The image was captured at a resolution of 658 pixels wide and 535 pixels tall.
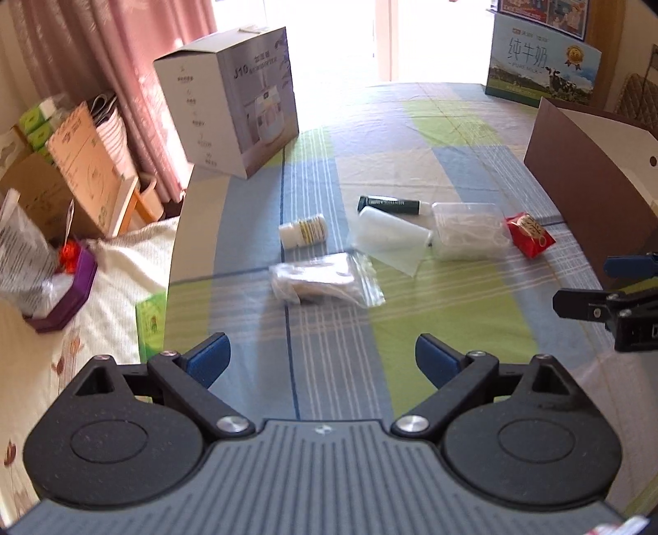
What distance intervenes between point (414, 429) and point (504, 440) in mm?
21

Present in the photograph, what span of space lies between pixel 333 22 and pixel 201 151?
1283 mm

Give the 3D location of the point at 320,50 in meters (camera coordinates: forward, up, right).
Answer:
(1.258, 1.047, -0.011)

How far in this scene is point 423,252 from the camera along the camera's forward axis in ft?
0.929

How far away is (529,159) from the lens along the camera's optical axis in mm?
345

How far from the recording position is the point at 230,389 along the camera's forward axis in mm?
216

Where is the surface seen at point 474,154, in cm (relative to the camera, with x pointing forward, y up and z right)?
(37.5, 15.1, 21.3)

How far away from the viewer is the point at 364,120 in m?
0.443

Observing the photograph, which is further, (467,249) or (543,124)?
(543,124)

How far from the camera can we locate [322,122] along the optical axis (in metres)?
0.446

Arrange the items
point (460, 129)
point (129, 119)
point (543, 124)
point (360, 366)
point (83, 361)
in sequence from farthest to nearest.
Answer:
point (129, 119)
point (83, 361)
point (460, 129)
point (543, 124)
point (360, 366)

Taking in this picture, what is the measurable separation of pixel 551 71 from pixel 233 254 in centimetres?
68.0

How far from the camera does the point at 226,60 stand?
9.92 inches

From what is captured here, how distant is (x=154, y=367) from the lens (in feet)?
0.269

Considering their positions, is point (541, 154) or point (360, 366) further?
point (541, 154)

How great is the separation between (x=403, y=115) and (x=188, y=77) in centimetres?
33.4

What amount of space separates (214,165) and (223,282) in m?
0.186

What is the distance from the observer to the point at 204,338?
9.68 inches

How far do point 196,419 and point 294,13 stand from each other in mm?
1576

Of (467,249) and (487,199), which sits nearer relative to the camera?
(467,249)

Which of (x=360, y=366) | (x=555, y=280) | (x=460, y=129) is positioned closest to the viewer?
(x=360, y=366)

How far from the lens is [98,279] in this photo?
63.2cm

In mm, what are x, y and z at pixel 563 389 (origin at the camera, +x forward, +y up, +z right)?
(63, -37, 70)
